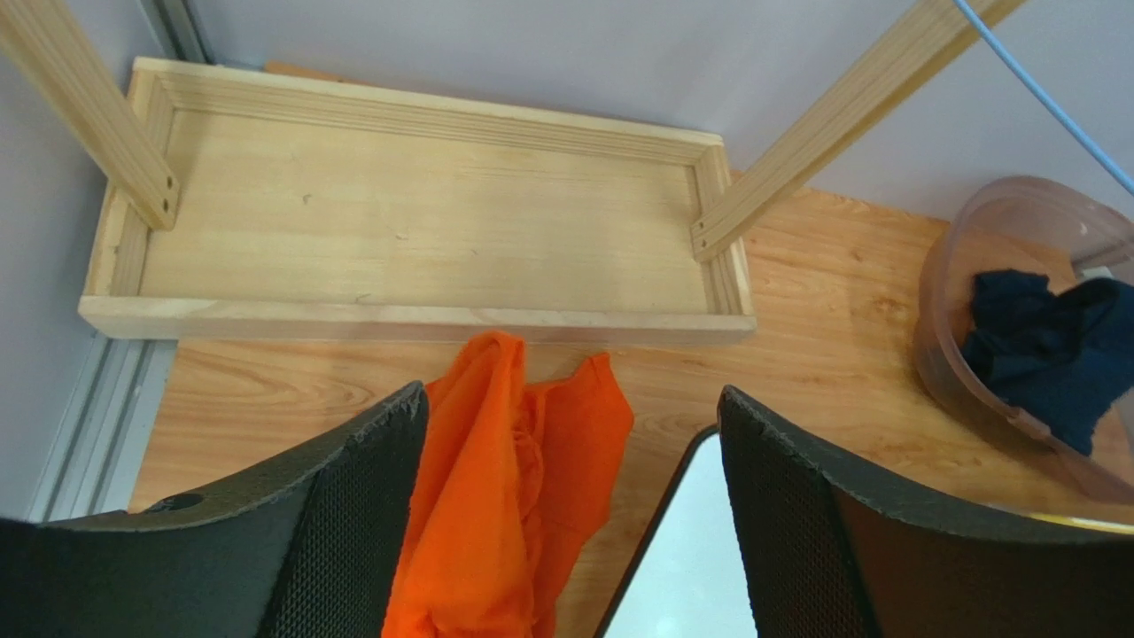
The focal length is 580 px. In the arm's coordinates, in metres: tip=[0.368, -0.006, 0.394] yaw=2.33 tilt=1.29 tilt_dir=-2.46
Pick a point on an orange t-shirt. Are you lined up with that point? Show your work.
Orange t-shirt: pixel (506, 492)
Spot straight below the gripper: (455, 508)
Error right in the image: about 0.038 m
Error up in the image: about 0.015 m
Image right, in the arm's axes = (cos(yaw), sin(yaw)) = (cos(2.33), sin(2.33)) = (-0.688, 0.725)
Image up, in the arm's axes = (-sin(yaw), cos(yaw)) = (-0.725, -0.688)
Move = error right * image right + error up * image up = 0.038 * (-0.688, 0.725) + 0.015 * (-0.725, -0.688) = (-0.037, 0.017) m
Goal = tip + move = (0.368, -0.006) + (-0.037, 0.017) = (0.331, 0.011) m
Distance to move = sqrt((-0.037)^2 + 0.017^2) = 0.041 m
Lined up (within 0.02 m)? 0.041 >= 0.02, so no
